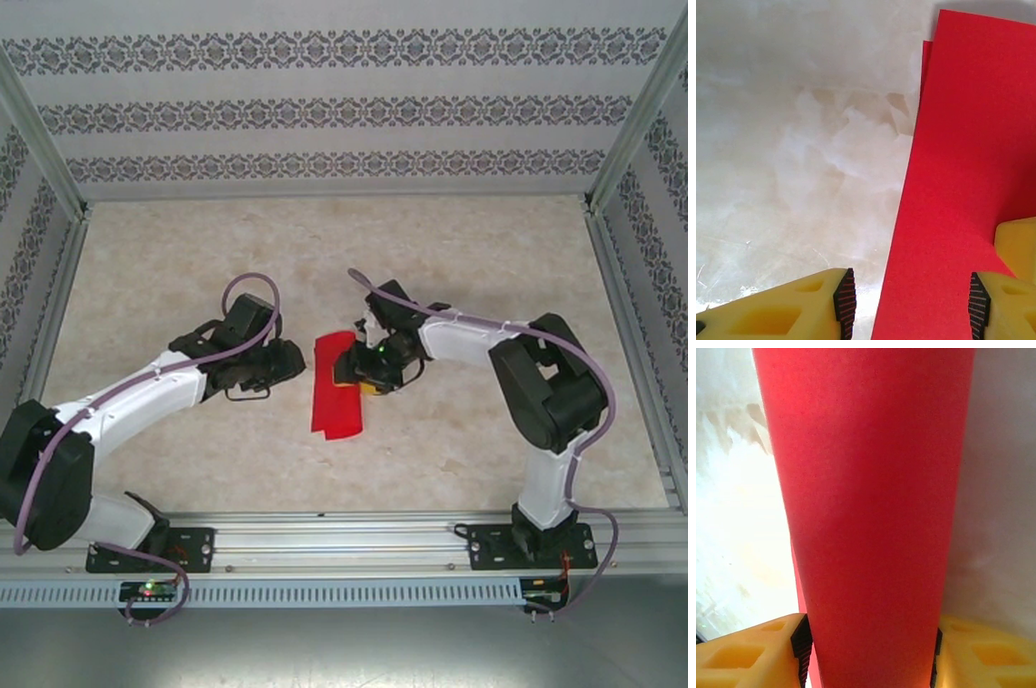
In this picture, how far from the camera is the paper at (989, 145)?
19.1 centimetres
Is the paper at (989, 145) on the gripper's right or left side?
right
